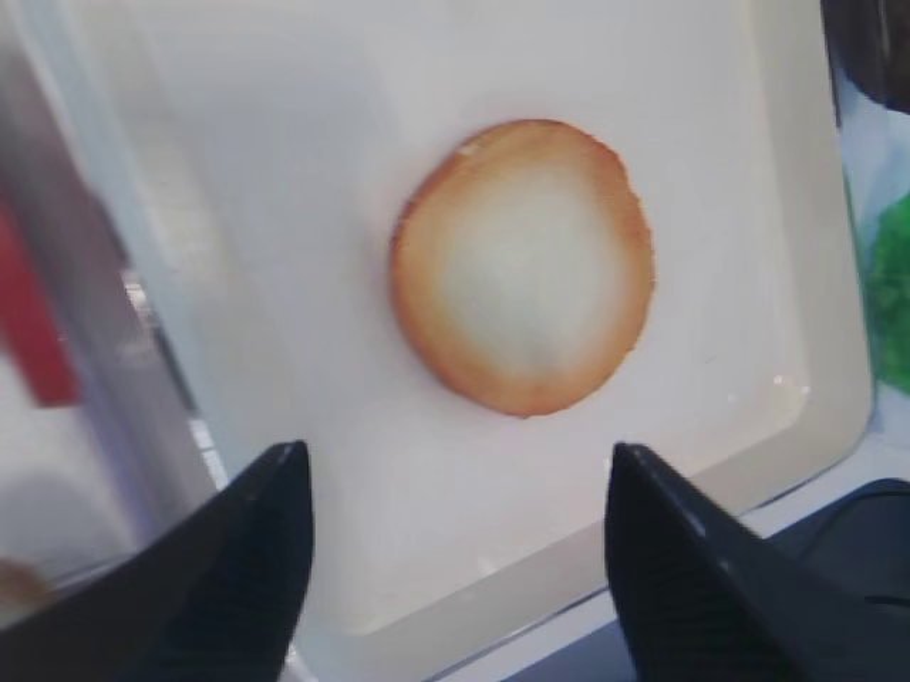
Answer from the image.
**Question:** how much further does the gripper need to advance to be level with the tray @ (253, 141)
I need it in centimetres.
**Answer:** Approximately 10.8 centimetres.

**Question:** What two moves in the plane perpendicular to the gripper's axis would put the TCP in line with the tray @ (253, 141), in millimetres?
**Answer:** 60 millimetres to the left / 41 millimetres up.

